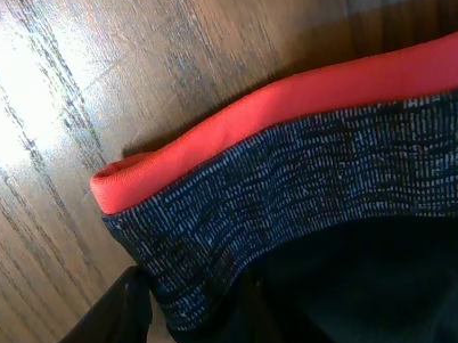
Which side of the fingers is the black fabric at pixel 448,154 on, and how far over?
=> Approximately 6.5 centimeters to the right.
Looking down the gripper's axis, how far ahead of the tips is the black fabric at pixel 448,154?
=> 1.3 centimeters from the fingertips.
